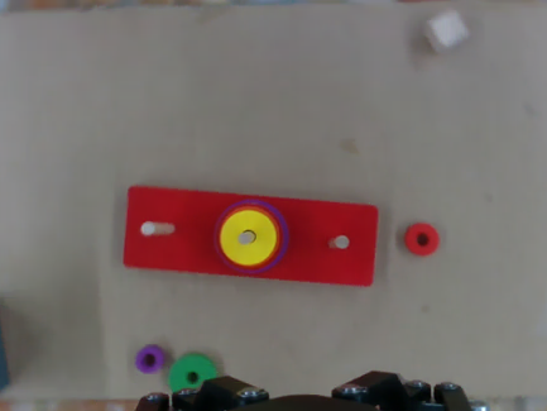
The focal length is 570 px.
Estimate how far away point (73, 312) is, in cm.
41.4
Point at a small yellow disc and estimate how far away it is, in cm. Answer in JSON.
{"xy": [250, 232], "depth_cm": 37.2}
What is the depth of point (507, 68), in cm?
42.1
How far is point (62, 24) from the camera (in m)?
0.412
